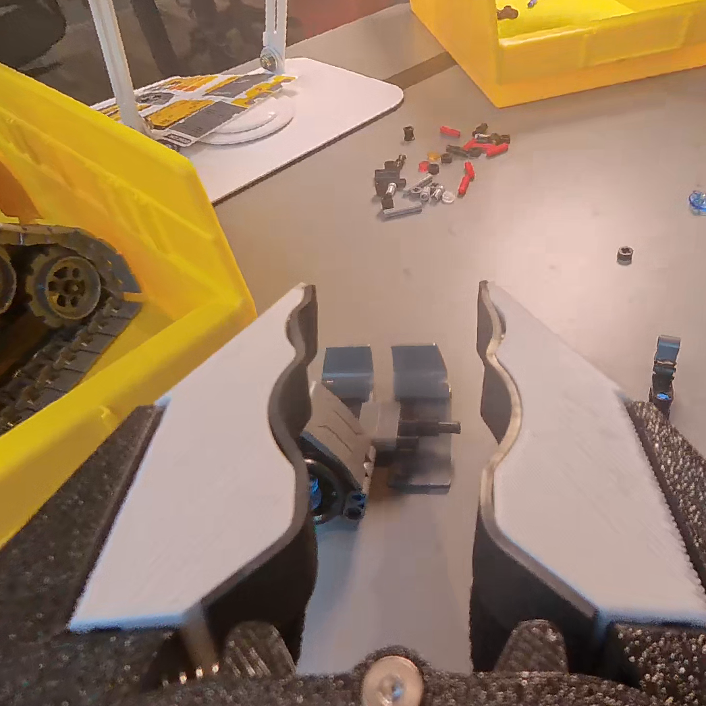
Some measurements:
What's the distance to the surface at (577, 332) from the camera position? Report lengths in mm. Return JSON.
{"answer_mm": 242}
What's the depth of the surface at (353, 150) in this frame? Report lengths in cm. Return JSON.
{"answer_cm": 39.0}
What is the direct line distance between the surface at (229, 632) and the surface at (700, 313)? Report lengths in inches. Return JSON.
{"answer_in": 9.9}
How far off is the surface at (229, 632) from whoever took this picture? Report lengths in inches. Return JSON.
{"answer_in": 2.6}
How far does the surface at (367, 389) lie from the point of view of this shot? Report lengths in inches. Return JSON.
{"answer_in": 8.9}
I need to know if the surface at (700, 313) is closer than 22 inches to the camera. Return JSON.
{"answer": true}
